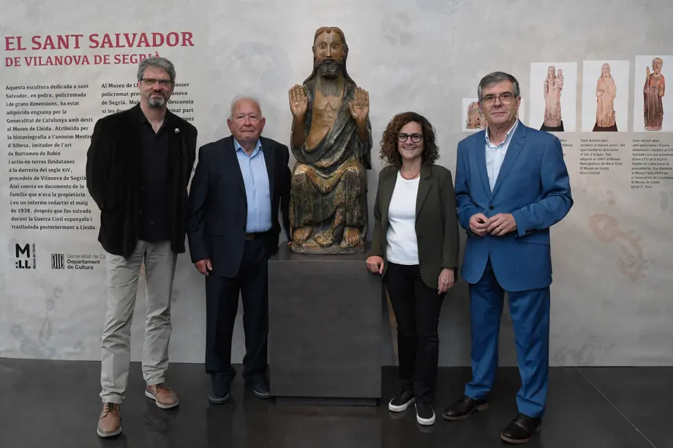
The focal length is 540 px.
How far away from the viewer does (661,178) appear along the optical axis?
12.9 feet

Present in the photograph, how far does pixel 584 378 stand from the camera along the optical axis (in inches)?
149

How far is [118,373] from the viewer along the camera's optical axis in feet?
9.85

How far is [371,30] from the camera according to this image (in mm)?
3936

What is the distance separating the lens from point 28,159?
4.20 metres

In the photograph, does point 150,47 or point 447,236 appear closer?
point 447,236

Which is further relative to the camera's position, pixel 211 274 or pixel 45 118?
pixel 45 118

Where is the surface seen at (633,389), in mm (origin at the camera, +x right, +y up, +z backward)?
(1969, -1097, -3592)

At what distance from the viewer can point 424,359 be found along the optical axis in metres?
3.06

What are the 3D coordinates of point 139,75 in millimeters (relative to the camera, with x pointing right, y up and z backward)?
(-1110, 838, -3055)

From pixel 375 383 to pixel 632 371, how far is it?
79.7 inches

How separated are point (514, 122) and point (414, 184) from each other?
0.63 metres

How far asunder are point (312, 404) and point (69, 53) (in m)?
3.13

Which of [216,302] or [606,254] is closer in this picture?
[216,302]

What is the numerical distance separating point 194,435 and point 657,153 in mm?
3632

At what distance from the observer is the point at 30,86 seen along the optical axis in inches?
163

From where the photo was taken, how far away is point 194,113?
4082 millimetres

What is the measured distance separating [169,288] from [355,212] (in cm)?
122

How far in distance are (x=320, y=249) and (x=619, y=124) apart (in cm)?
236

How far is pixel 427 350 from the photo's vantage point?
120 inches

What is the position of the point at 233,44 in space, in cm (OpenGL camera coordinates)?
(-76, 133, -401)
